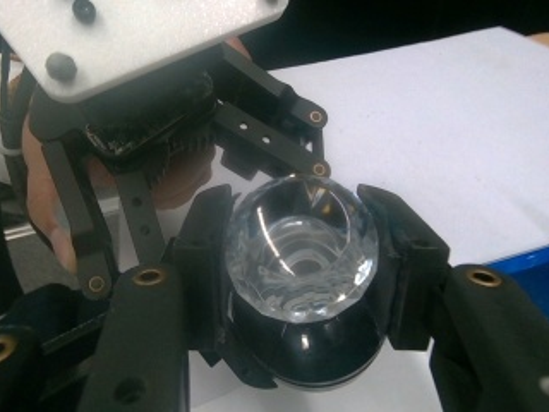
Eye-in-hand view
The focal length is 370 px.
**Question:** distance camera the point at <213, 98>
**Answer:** Its depth is about 13.8 cm.

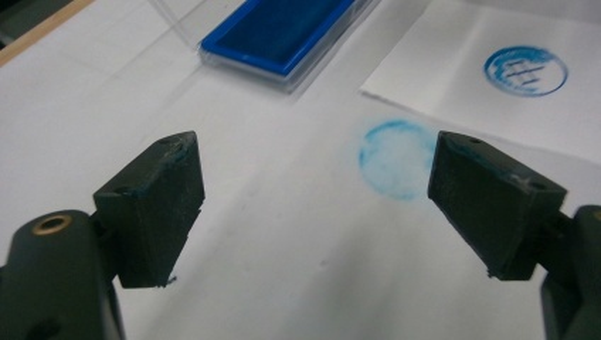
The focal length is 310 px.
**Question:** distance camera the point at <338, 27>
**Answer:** Its depth is about 22.0 cm.

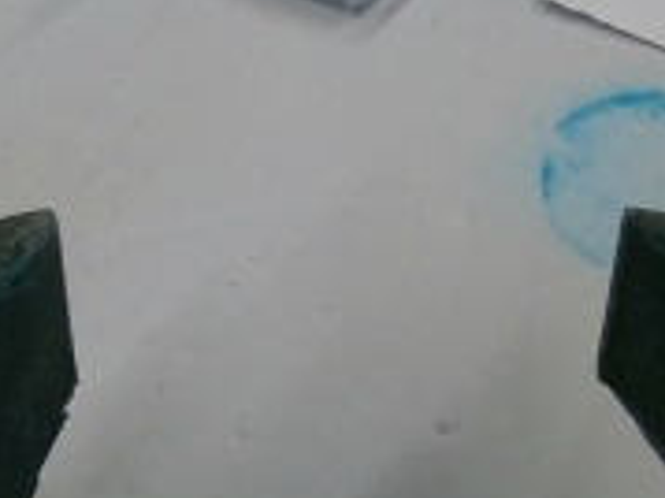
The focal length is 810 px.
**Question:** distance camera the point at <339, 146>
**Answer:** Its depth is about 18.5 cm.

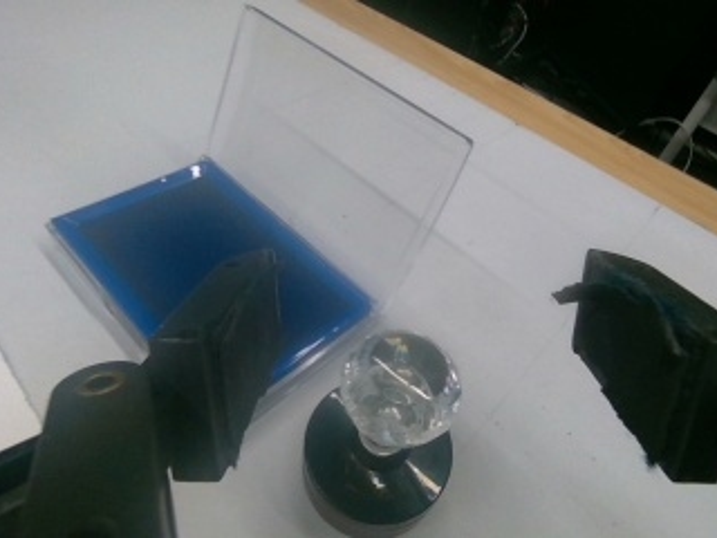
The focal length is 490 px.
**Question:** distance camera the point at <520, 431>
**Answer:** Its depth is about 20.4 cm.

